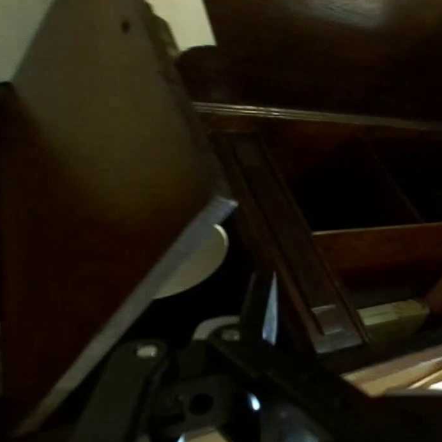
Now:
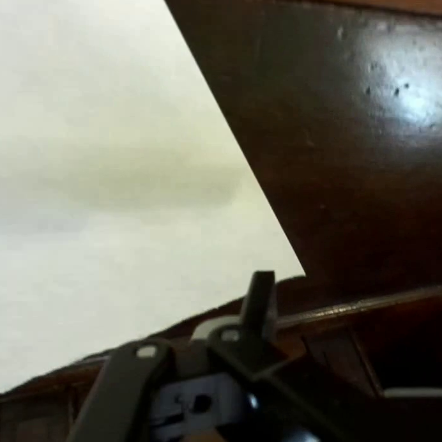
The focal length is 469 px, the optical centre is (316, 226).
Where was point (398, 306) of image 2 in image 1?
[304, 125]
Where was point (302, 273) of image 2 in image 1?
[212, 42]
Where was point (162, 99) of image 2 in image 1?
out of view
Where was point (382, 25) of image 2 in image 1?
out of view
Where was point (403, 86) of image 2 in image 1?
out of view
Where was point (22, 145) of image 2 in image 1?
out of view
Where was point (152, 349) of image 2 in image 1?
on the gripper
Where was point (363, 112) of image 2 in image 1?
out of view
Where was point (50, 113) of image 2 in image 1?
out of view
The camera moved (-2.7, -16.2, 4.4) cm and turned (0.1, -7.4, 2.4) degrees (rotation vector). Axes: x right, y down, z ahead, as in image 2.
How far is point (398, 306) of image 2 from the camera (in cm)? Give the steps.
Same point in image 1: (304, 125)
Lens distortion: small
Without the rotation = (304, 125) rotated by (-0.1, 7.4, -2.4) degrees = (360, 125)
Parallax in y = 125 − 306 = -181 px
Pixels from centre = 125 − 226 = -101 px
Depth = (focal length × move down − pixels from centre × move ahead) ÷ parallax = (469 × (-16.2) − (-101) × 4.4) ÷ (-181) = (-7597.8 − (-444.4)) ÷ (-181) = -7153.4 ÷ (-181) = 39.5 cm
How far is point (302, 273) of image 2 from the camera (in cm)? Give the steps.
Same point in image 1: (212, 42)
Lens distortion: small
Without the rotation = (212, 42) rotated by (-0.1, 7.4, -2.4) degrees = (267, 50)
Parallax in y = 50 − 273 = -223 px
Pixels from centre = 50 − 226 = -176 px
Depth = (focal length × move down − pixels from centre × move ahead) ÷ parallax = (469 × (-16.2) − (-176) × 4.4) ÷ (-223) = (-7597.8 − (-774.4)) ÷ (-223) = -6823.4 ÷ (-223) = 30.6 cm
